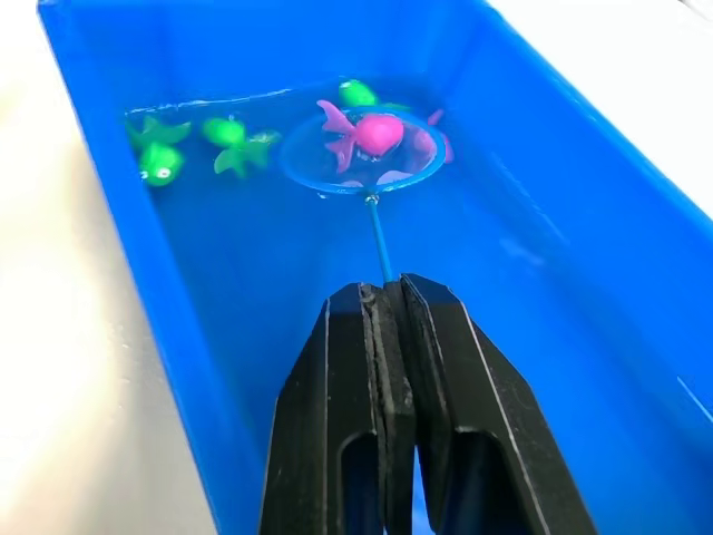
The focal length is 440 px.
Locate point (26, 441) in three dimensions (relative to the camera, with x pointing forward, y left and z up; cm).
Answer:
(14.6, 11.2, -6.1)

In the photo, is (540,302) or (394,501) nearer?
(394,501)

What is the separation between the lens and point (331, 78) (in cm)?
24.3

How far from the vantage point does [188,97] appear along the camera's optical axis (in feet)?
0.70

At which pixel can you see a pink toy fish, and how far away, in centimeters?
(369, 133), 19.3 centimeters

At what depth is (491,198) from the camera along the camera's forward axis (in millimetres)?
225

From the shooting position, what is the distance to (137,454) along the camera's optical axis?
150 millimetres

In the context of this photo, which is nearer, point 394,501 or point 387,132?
point 394,501

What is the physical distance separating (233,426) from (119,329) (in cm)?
10.6

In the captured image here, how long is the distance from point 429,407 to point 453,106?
8.55 inches

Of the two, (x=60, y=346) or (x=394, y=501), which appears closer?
(x=394, y=501)

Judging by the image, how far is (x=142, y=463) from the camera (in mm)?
149

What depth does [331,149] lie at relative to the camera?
197 mm

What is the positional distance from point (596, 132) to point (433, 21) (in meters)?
0.11

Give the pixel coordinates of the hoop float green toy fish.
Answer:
(163, 163)

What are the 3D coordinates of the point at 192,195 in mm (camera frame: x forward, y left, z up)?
(192, 73, 30)

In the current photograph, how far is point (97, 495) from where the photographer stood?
14.2cm

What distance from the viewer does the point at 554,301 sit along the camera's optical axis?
19.9 centimetres

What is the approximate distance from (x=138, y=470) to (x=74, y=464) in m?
0.02
